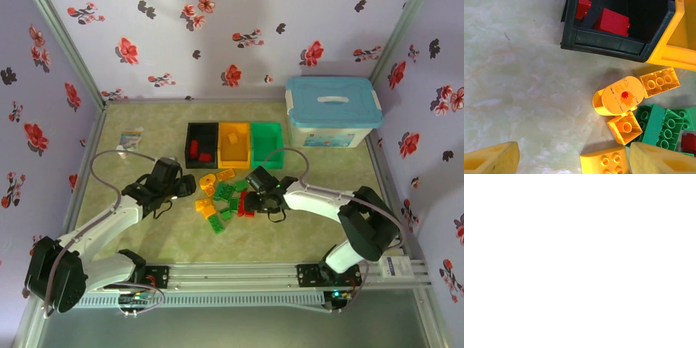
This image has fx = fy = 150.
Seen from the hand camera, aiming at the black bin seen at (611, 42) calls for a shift up.
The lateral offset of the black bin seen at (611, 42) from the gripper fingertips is 5 centimeters to the right.
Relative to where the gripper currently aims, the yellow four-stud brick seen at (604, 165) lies 4 centimeters to the right and 9 centimeters down.
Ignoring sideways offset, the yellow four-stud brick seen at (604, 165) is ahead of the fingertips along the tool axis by 4 centimeters.
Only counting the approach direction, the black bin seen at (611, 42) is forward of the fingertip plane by 13 centimeters.
